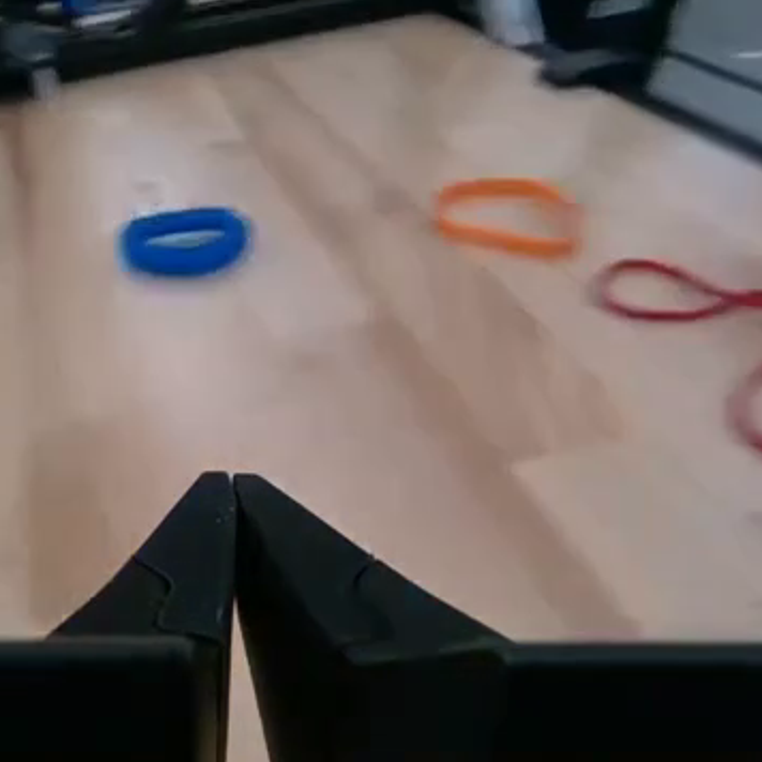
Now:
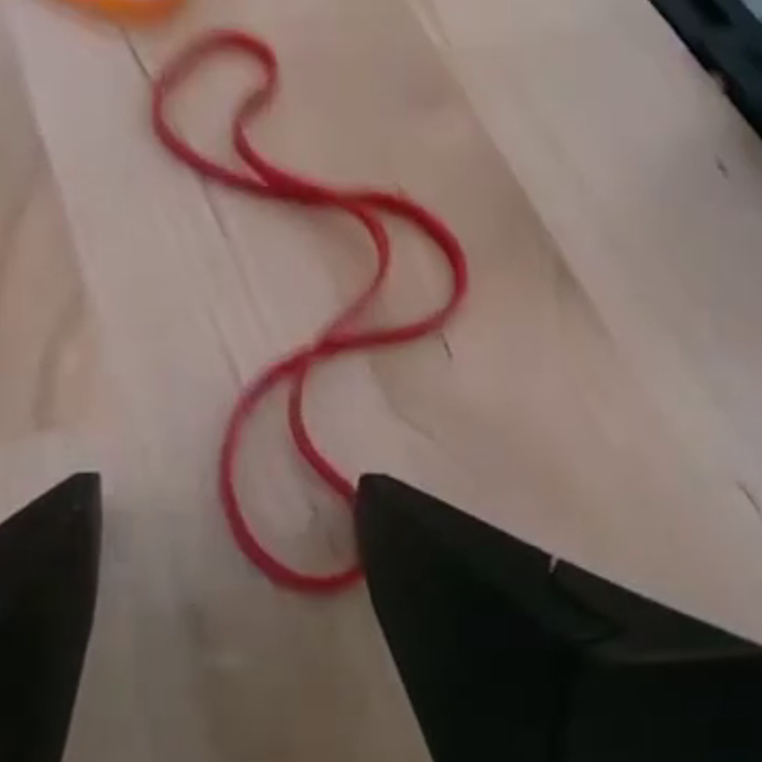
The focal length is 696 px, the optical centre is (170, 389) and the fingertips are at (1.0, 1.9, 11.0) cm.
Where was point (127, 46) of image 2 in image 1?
[555, 268]
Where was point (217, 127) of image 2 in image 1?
[655, 300]
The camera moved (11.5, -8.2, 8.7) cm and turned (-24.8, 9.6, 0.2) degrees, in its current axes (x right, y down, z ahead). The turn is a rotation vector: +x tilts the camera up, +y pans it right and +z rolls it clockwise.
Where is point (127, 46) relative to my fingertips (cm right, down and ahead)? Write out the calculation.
In image 1: (555, 268)
Lens distortion: small
Without the rotation = (555, 268) rotated by (24.8, -9.6, -0.2) degrees = (467, -67)
Disparity in x = 467 - 127 = 340 px
Pixels from centre = 467 - 170 = 297 px
Depth = (focal length * move right - pixels from centre * move ahead) / disparity = (696 * 11.5 - 297 * 8.7) / 340 = (8004 - 2583.9) / 340 = 5420.1 / 340 = 15.9 cm
Right of the camera = (x - centre x) * depth / focal length = (127 - 170) * 15.9 / 696 = -1.0 cm
Down from the camera = (y - centre y) * depth / focal length = (46 - 389) * 15.9 / 696 = -7.8 cm
Offset = (right, down, depth) - fingertips = (-1.0, -7.8, 15.9) - (1.0, 1.9, 11.0) = (-2.0, -9.7, 4.9) cm
Is that point where the fingertips would close? no
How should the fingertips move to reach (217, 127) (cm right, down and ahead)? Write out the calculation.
In image 1: (655, 300)
Lens distortion: small
Without the rotation = (655, 300) rotated by (24.8, -9.6, -0.2) degrees = (556, -20)
Disparity in x = 556 - 217 = 339 px
Pixels from centre = 556 - 170 = 386 px
Depth = (focal length * move right - pixels from centre * move ahead) / disparity = (696 * 11.5 - 386 * 8.7) / 339 = (8004 - 3358.2) / 339 = 4645.8 / 339 = 13.7 cm
Right of the camera = (x - centre x) * depth / focal length = (217 - 170) * 13.7 / 696 = 0.9 cm
Down from the camera = (y - centre y) * depth / focal length = (127 - 389) * 13.7 / 696 = -5.2 cm
Offset = (right, down, depth) - fingertips = (0.9, -5.2, 13.7) - (1.0, 1.9, 11.0) = (-0.1, -7.1, 2.7) cm
Is that point where the fingertips would close? no
